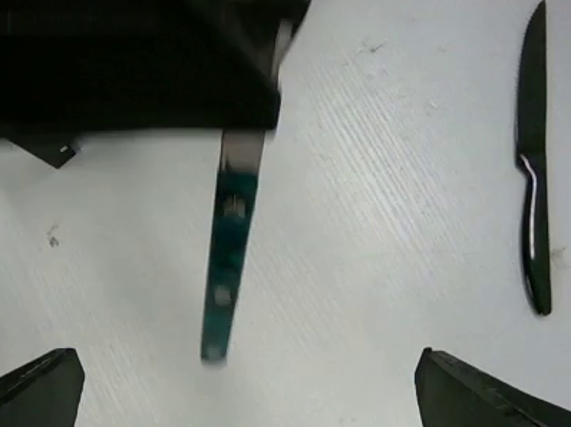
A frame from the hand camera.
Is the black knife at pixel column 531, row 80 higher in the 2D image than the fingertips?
Yes.

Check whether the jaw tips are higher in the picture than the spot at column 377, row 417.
Yes.

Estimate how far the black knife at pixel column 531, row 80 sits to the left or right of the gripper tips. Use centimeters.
19.4 centimeters to the right to line up with the black knife at pixel column 531, row 80.

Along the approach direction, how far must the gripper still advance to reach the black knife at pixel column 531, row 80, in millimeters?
Something like 274 millimeters.

